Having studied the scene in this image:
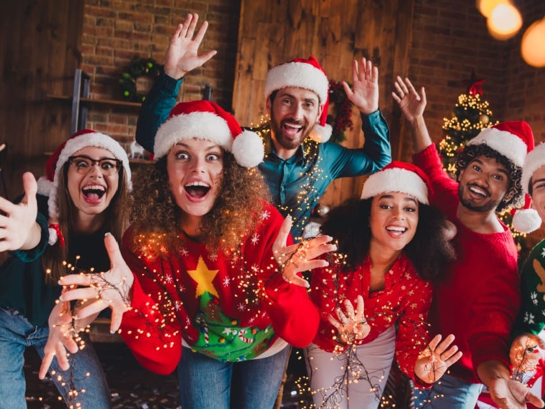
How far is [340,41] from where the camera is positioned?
14.4ft

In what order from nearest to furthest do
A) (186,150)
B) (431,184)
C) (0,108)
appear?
(186,150) → (431,184) → (0,108)

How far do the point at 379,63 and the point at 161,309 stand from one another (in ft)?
11.4

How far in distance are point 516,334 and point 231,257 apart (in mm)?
1018

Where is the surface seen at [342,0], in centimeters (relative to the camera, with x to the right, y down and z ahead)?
(65, -187, 437)

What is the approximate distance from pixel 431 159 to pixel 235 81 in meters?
2.47

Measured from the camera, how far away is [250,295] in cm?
170

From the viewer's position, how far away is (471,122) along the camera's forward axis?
3849mm

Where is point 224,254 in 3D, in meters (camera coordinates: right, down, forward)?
(-0.17, 0.17, 1.69)

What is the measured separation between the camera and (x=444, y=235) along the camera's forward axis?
1.77 metres

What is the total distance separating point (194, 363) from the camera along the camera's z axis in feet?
5.93

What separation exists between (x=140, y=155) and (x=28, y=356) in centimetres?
174

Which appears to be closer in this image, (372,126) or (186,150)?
(186,150)

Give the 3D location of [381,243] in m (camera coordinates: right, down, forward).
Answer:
(0.42, 0.15, 1.83)

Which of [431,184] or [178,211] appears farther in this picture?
[431,184]

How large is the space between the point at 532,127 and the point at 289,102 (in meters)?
2.99

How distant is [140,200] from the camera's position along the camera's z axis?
172 cm

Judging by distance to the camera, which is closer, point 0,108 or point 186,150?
point 186,150

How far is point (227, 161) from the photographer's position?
1.72m

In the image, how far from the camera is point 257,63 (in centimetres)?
428

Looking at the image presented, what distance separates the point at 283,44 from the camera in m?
4.34

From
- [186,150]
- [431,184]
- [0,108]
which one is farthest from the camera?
[0,108]

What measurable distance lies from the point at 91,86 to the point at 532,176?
145 inches
